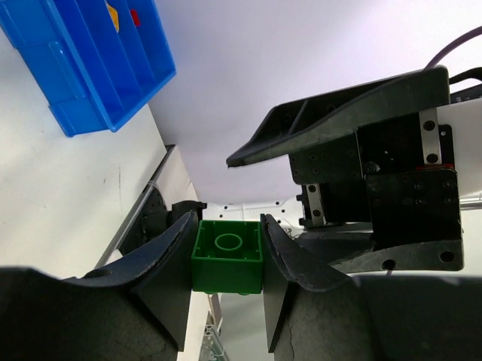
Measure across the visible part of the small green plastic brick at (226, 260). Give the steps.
Physical span ≈ 3.3 cm
Endpoints: (226, 291), (228, 221)
Span in the image = √((228 − 226)² + (291 − 221)²) = 70 px
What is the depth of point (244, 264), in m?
0.120
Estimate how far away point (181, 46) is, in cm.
69.4
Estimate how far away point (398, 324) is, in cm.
3.1
